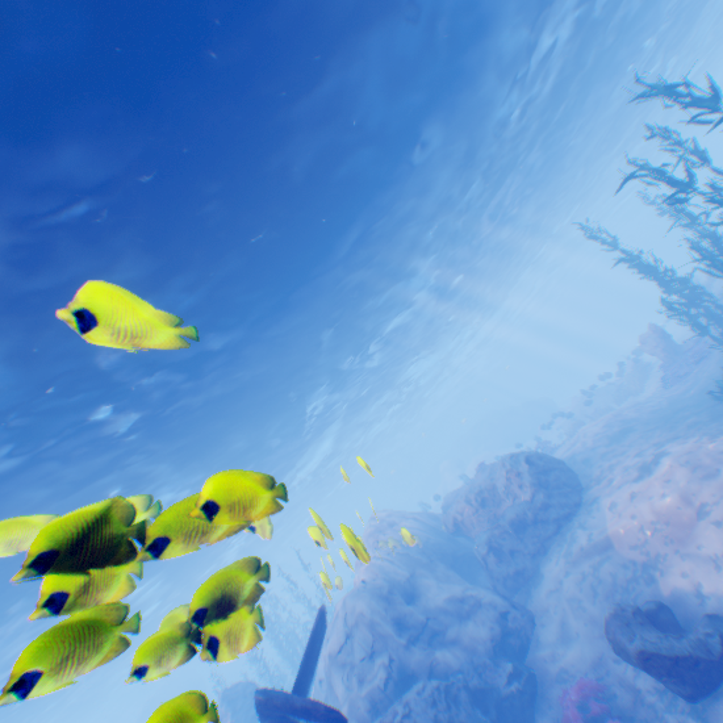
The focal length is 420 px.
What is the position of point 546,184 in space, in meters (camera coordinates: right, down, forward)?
(11.48, -10.99, 26.88)

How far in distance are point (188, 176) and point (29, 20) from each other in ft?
11.4

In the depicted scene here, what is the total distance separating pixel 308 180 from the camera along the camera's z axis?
11.7 meters

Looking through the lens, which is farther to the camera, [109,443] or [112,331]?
[109,443]

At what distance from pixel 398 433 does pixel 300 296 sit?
46.4m

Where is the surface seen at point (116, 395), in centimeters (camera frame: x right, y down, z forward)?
(-727, 100, 1222)

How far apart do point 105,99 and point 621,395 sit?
3192cm

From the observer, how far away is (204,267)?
11.2m

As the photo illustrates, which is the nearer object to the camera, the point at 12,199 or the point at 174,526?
the point at 174,526

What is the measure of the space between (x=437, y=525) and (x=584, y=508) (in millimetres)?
8367

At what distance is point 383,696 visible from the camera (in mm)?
11570

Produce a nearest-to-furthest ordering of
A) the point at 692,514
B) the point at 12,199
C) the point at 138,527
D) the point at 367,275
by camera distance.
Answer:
the point at 138,527 → the point at 12,199 → the point at 692,514 → the point at 367,275

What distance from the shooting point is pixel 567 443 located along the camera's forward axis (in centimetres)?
2113

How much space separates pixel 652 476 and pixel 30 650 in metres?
13.6

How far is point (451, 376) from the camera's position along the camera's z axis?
185 ft

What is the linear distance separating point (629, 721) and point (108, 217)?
586 inches

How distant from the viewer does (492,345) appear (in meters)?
62.4

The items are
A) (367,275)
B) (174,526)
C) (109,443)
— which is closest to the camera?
(174,526)

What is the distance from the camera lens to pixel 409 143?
13857mm

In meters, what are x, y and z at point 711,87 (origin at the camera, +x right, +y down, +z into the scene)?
(8.31, -6.50, 10.42)

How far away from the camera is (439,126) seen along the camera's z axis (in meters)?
14.4

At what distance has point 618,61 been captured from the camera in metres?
21.2
